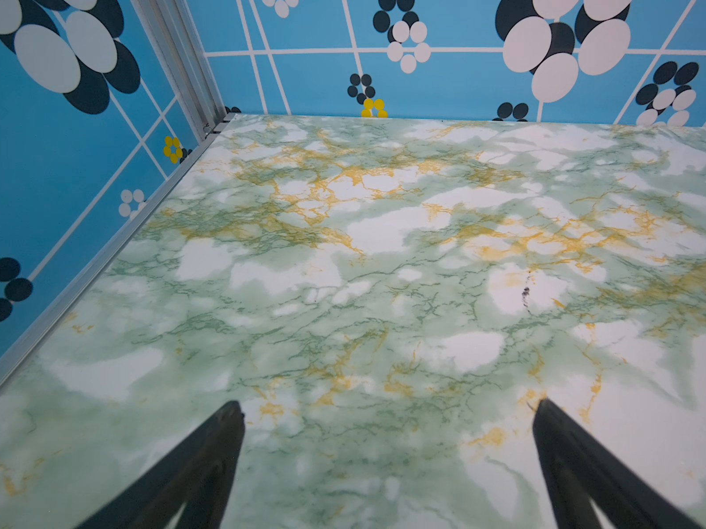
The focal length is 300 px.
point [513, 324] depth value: 7.5 in
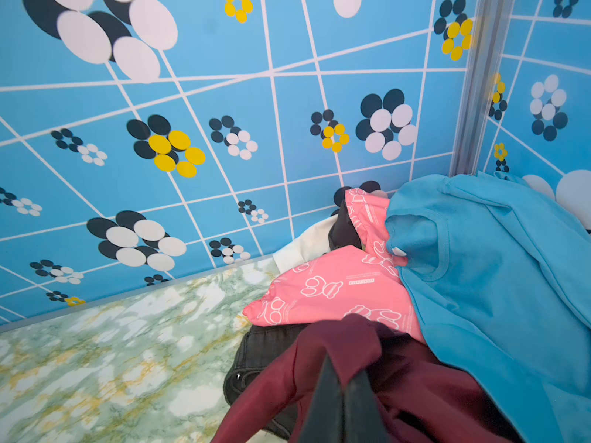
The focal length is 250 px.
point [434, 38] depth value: 14.7 in
